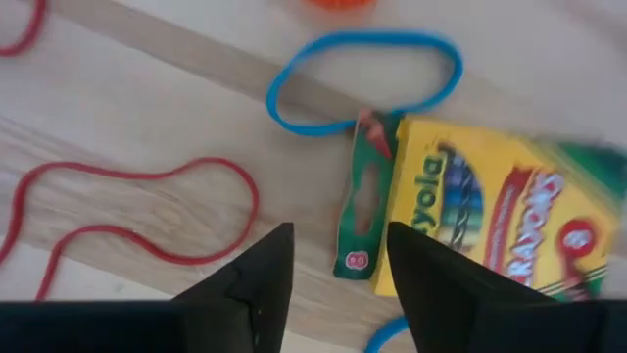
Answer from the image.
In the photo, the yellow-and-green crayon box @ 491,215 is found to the right of the gripper.
